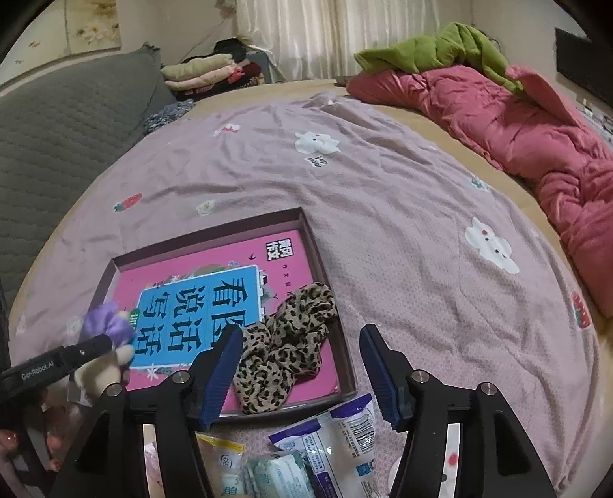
Can you tell how far pixel (318, 263) is from the camera in centimetres? Format: JSON
=> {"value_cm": 24.5}
What is the distance between the camera and pixel (243, 82) in centimetres? Format: JSON
=> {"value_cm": 141.9}
Which one is farther, camera-wise: pixel (322, 247) or pixel (188, 399)? Format: JSON
=> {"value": "pixel (322, 247)"}
How much distance separates the camera from pixel (238, 265) in centimetres? Format: JSON
=> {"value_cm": 28.0}
How far is pixel (322, 247) away from pixel (318, 263) in centimetres? Format: JSON
=> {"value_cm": 3.7}
So how far is pixel (238, 265) from pixel (243, 82) in centimetres? Format: JSON
=> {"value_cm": 171.5}
